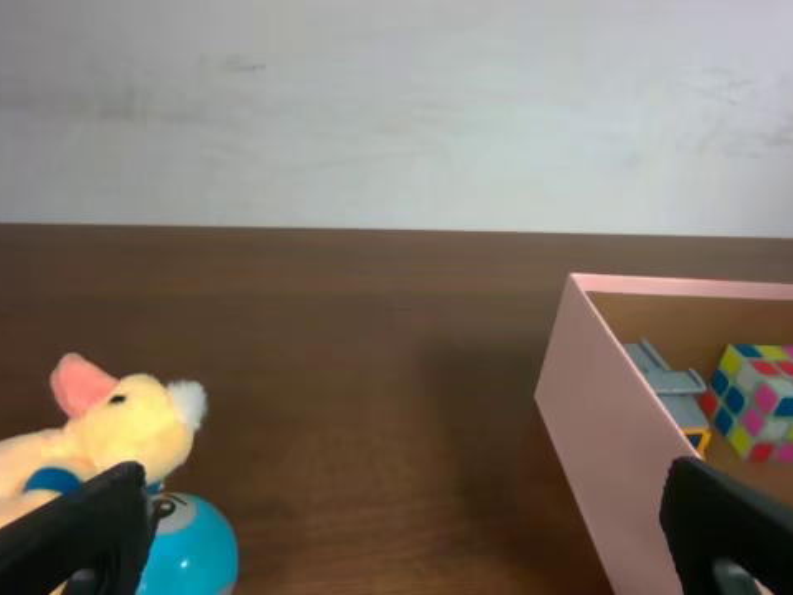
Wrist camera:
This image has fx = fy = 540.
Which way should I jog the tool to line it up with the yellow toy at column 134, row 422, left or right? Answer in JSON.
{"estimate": "left"}

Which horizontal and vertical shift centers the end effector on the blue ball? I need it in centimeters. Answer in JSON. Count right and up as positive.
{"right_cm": -8.5, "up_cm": -11.1}

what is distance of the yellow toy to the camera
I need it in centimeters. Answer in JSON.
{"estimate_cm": 23.6}

